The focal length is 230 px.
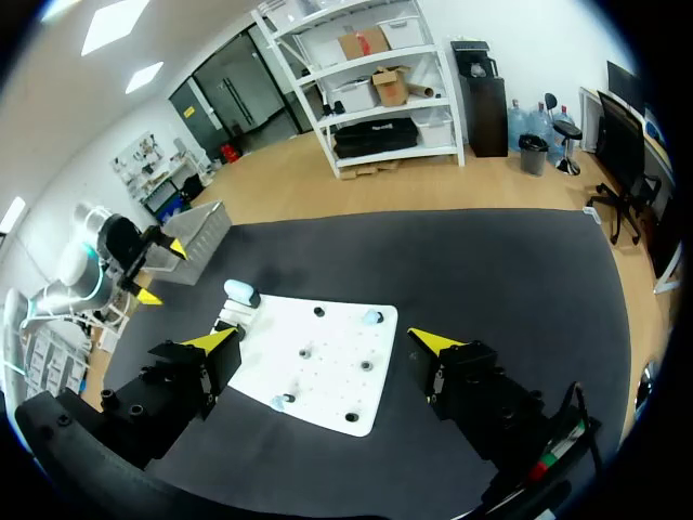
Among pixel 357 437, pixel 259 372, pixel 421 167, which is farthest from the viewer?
pixel 421 167

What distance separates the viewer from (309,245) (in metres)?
0.415

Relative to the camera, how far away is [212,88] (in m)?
2.978

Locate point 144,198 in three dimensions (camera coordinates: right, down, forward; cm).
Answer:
(-319.5, -92.8, 285.6)

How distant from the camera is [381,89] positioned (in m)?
1.266

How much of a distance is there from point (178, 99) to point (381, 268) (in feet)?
17.694

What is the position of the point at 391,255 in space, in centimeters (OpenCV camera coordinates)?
(8.7, 0.3, 33.1)

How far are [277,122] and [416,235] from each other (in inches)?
158.28

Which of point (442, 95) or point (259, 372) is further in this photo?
point (442, 95)

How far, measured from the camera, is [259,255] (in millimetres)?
453

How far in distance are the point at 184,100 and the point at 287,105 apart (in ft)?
7.795

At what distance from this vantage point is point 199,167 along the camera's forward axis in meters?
3.946

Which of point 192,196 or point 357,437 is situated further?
point 192,196

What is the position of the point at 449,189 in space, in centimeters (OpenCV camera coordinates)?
(85.1, -46.4, 146.0)

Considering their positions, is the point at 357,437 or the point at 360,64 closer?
the point at 357,437

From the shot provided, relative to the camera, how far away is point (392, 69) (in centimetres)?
122.6

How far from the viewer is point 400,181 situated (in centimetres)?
171.7

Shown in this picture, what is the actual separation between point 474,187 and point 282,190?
1.849 meters

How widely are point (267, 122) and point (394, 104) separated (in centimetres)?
298.3

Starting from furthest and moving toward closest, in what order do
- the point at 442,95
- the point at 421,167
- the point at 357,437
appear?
the point at 421,167 > the point at 442,95 > the point at 357,437

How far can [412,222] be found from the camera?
357 millimetres

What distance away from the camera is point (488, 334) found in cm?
20.2

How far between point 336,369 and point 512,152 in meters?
2.281
